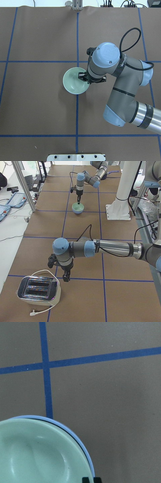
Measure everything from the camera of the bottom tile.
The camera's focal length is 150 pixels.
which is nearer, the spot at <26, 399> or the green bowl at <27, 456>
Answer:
Of the spot at <26, 399> and the green bowl at <27, 456>, the lower depth value goes to the green bowl at <27, 456>.
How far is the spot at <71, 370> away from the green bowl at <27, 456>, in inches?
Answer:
Straight-line distance, the spot at <71, 370> to the green bowl at <27, 456>: 5.2 in.
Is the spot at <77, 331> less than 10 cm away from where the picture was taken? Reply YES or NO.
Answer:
NO
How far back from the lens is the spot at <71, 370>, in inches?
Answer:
The range from the camera to the spot at <71, 370> is 8.8 in.
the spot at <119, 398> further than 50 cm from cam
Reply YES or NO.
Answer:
NO
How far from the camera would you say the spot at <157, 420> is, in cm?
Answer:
The camera is separated from the spot at <157, 420> by 20.7 cm.
